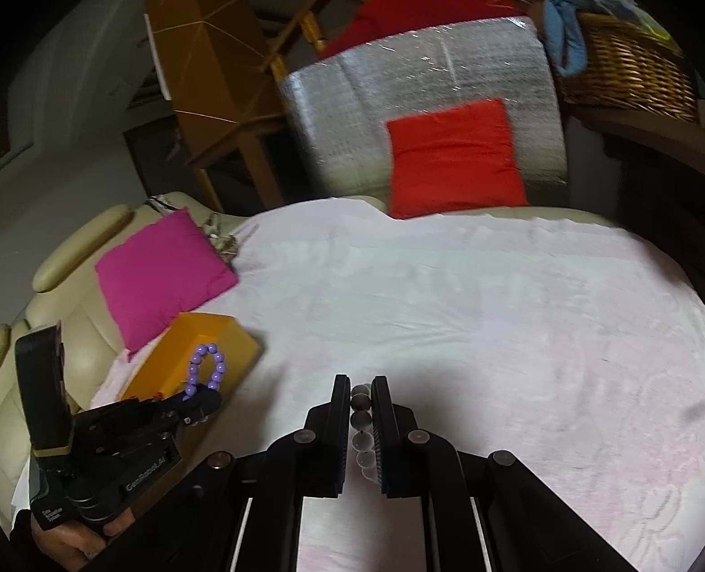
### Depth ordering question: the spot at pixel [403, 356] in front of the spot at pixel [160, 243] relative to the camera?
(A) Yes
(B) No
A

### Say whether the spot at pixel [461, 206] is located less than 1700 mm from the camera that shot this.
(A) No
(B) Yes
B

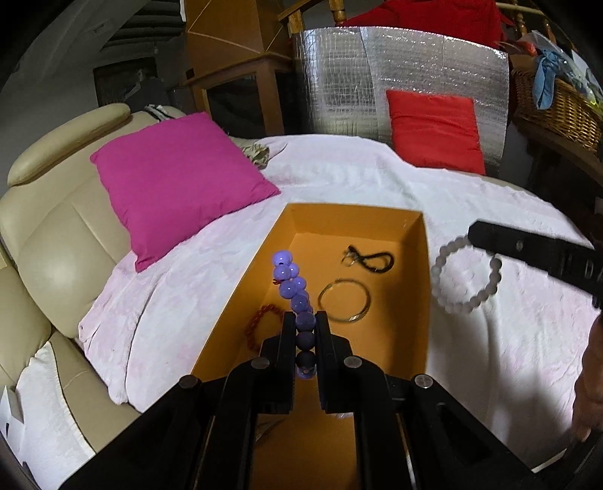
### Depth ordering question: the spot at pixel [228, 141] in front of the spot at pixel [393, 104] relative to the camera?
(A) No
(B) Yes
B

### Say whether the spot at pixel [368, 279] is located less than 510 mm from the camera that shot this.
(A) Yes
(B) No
A

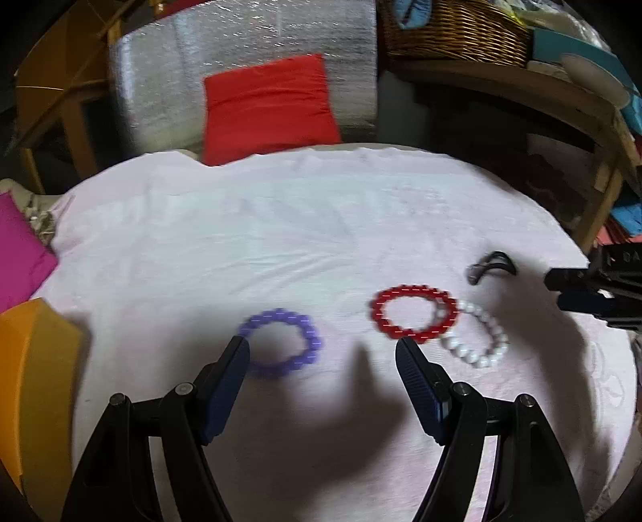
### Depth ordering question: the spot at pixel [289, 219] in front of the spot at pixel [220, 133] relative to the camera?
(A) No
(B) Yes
B

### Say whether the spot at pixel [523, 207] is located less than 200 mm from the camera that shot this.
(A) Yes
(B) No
B

